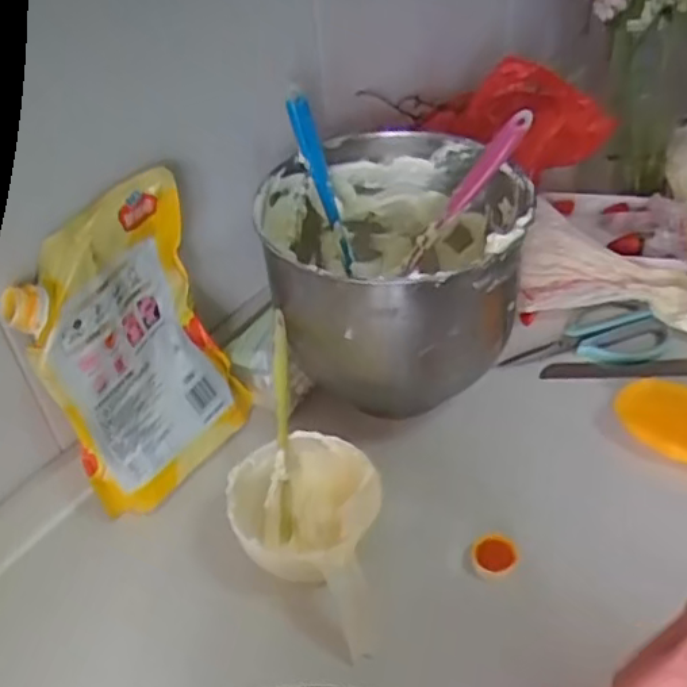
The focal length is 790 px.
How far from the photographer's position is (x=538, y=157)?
0.867 meters

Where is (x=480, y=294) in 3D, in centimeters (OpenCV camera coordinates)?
(10.4, -3.7, 60.1)

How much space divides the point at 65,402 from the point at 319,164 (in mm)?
302

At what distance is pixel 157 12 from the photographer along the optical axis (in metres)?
0.667

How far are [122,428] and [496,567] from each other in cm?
32.3

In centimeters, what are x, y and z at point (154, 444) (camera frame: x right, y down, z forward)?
(-16.2, 8.6, 67.1)

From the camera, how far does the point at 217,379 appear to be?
726mm

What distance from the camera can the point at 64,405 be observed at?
603mm

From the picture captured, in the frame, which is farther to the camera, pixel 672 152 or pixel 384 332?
pixel 672 152

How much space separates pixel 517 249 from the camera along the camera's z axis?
23.66 inches

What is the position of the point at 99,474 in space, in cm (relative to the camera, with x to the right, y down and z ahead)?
(-20.3, 10.8, 64.7)

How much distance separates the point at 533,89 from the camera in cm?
85.5

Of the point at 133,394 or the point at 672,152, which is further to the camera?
the point at 672,152

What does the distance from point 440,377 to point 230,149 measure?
286 mm

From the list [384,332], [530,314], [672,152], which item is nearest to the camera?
[384,332]

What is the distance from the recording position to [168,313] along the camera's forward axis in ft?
2.276

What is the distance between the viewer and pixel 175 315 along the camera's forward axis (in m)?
0.699

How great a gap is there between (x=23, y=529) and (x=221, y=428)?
189 millimetres

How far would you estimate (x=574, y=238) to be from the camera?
81.6cm

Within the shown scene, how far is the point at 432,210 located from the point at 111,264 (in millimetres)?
318

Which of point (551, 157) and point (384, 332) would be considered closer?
point (384, 332)

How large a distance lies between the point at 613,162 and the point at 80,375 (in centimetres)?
67.9

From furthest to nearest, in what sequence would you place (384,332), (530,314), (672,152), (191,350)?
(672,152)
(530,314)
(191,350)
(384,332)
